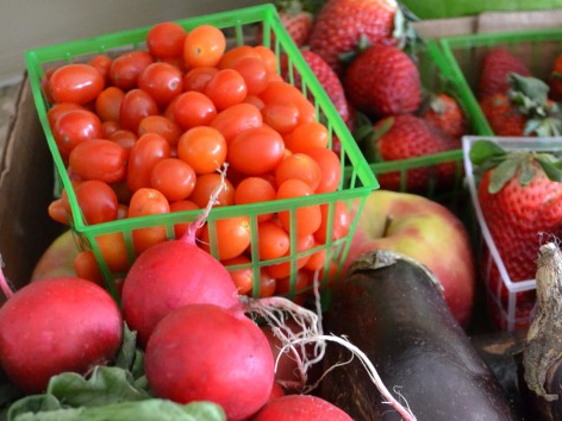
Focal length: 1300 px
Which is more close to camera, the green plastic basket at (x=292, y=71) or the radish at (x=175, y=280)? the radish
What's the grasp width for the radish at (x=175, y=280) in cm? 3.4 centimetres
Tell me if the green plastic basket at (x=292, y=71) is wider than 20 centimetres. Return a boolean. false
